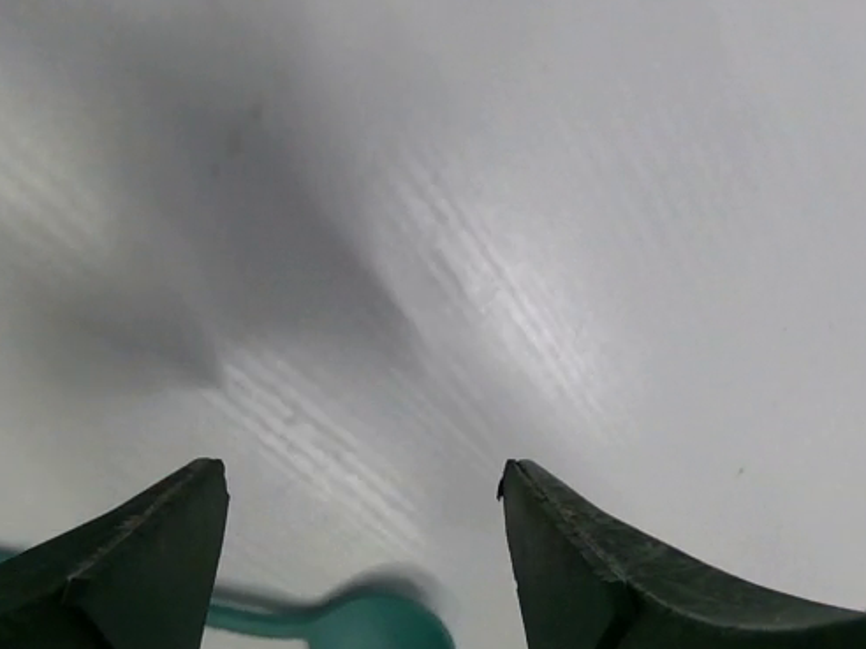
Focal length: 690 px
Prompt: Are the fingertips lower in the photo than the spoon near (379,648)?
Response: no

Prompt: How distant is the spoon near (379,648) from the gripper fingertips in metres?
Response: 0.087 meters

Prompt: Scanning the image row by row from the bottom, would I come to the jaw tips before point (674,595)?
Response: no

